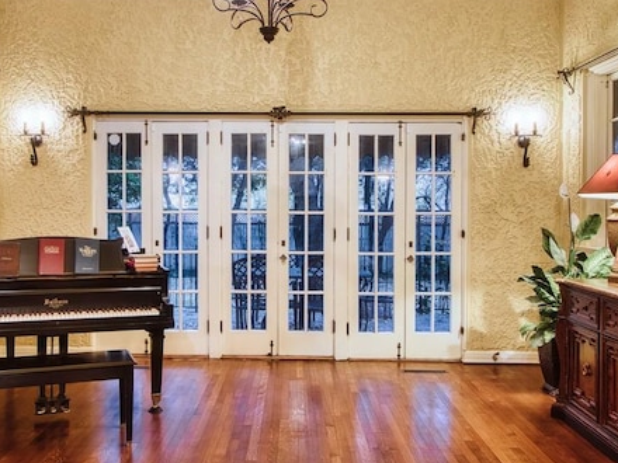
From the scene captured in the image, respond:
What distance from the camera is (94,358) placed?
3554 millimetres

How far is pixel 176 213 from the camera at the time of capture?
17.7 ft

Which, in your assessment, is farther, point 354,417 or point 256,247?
point 256,247

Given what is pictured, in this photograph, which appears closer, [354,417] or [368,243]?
[354,417]

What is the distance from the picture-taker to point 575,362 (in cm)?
393

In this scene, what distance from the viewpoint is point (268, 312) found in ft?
17.9

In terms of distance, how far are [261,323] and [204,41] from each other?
8.85 feet

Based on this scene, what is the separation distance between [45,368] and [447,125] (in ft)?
13.0

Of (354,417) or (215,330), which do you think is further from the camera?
(215,330)

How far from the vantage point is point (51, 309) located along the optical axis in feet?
11.7

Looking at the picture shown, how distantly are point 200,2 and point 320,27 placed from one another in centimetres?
115

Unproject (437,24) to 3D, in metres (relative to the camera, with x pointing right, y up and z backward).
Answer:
(1.18, 1.91, -5.36)

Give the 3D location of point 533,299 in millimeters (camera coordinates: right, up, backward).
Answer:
(1767, -537, -4675)

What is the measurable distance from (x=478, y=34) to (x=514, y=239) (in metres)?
1.92

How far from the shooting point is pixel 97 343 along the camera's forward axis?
544cm

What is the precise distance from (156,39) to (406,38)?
7.62 ft

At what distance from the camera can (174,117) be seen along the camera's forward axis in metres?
5.32

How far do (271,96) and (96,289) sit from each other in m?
2.55

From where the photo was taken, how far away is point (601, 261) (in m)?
4.22

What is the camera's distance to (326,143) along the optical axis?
5411 millimetres

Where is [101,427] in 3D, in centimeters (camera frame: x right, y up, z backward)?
(-134, -126, -368)
